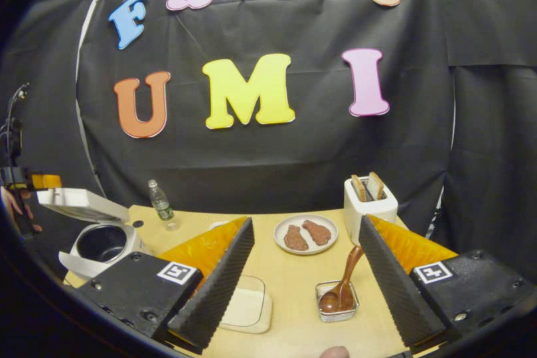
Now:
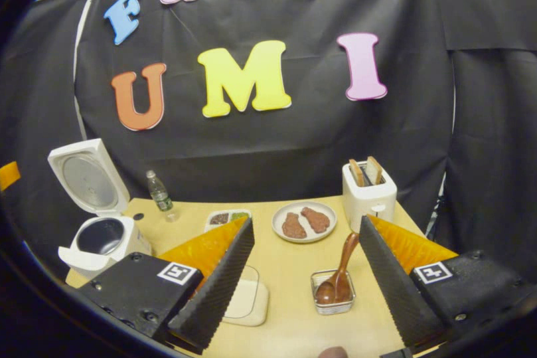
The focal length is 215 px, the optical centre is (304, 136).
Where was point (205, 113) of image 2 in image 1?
[208, 124]
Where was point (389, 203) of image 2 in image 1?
[390, 218]
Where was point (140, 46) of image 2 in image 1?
[144, 52]
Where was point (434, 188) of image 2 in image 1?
[432, 201]
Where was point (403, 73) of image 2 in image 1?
[406, 89]
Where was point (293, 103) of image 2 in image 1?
[296, 118]
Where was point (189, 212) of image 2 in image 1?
[190, 221]
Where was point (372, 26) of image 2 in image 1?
[377, 42]
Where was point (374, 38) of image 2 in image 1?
[378, 54]
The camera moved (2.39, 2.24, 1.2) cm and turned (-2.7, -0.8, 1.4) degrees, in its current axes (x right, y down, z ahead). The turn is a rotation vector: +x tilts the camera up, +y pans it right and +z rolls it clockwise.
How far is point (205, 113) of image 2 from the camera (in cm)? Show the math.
Match in image 1: (208, 124)
Lens distortion: too large to triangulate
Estimated depth ≈ 80.2 cm
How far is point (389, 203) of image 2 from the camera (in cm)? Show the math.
Match in image 1: (390, 218)
Lens distortion: too large to triangulate
Estimated depth ≈ 50.4 cm
